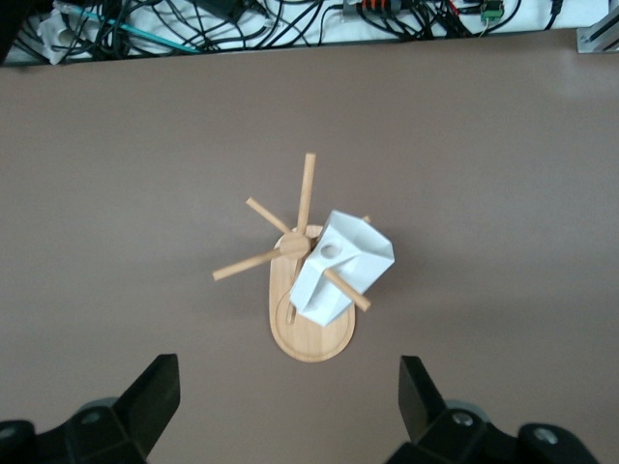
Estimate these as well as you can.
Prompt: Say the depth of the spot at pixel 58,431.
Response: ~0.106 m

Prompt: i need the depth for the spot at pixel 351,445
Response: ~0.600 m

Prompt: What distance is the spot at pixel 125,109 from the camera at?
Response: ~0.624 m

